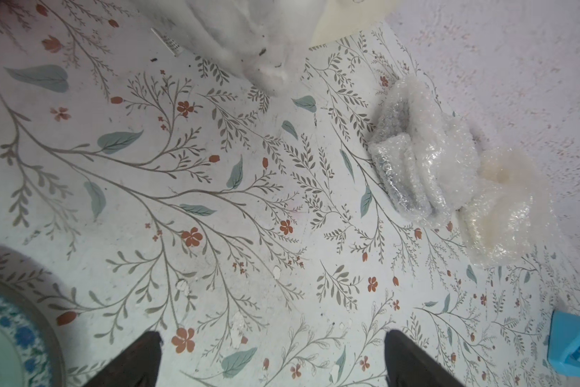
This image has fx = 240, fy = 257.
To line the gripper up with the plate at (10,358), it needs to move 16.7 centimetres to the left.
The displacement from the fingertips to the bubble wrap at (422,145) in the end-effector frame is 15.6 centimetres to the right, 2.8 centimetres up and 20.4 centimetres forward.
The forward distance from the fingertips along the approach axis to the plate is 2.7 centimetres.
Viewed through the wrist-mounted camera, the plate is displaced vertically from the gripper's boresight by 5.2 centimetres down.
